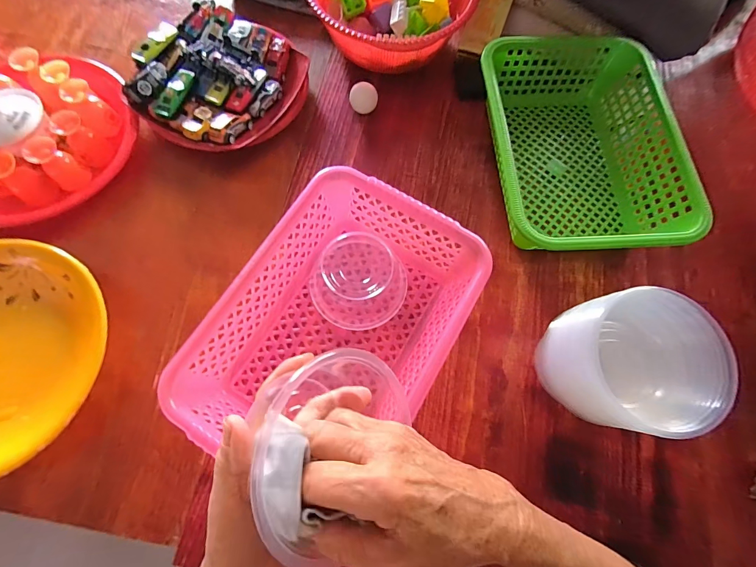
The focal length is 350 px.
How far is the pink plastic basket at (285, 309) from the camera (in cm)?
37.2
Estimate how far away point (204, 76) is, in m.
0.440
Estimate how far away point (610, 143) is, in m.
0.403
